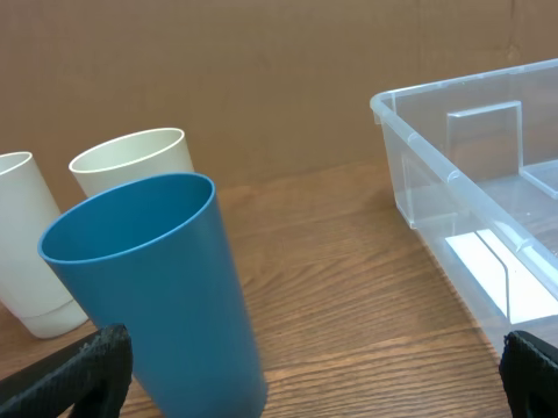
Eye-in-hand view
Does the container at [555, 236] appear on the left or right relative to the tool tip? right
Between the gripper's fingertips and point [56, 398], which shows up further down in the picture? point [56, 398]
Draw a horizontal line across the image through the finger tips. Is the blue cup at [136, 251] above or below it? above
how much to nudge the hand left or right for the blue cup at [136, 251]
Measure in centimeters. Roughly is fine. 8 left
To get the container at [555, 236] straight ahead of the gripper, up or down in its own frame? down
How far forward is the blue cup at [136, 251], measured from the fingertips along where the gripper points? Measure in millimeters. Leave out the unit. 67
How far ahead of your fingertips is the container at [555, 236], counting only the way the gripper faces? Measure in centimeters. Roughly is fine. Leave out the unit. 25
